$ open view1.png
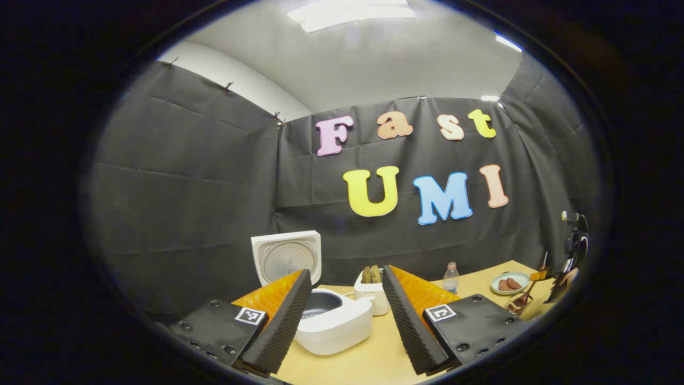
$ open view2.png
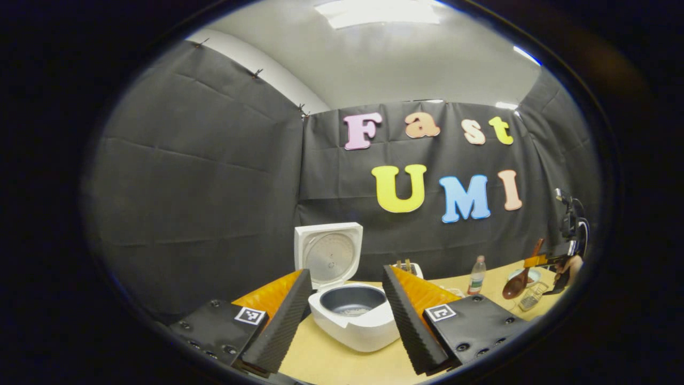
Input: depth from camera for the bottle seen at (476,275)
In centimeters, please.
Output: 45.5cm
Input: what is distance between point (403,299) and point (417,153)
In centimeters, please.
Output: 113.2cm
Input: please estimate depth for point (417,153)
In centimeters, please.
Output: 104.6cm
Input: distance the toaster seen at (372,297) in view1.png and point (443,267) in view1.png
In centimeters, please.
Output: 56.3cm
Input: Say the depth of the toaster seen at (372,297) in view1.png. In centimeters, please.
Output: 56.2cm
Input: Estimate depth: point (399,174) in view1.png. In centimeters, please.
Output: 102.2cm
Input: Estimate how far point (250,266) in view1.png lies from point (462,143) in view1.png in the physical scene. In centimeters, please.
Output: 171.1cm
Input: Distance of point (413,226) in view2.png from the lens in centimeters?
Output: 96.3cm
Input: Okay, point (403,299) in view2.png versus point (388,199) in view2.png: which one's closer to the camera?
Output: Point (403,299) in view2.png
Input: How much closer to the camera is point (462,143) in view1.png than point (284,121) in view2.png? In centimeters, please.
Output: 26.5cm
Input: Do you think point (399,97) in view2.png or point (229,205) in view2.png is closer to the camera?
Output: Point (229,205) in view2.png
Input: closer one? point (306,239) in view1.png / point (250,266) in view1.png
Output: Point (306,239) in view1.png
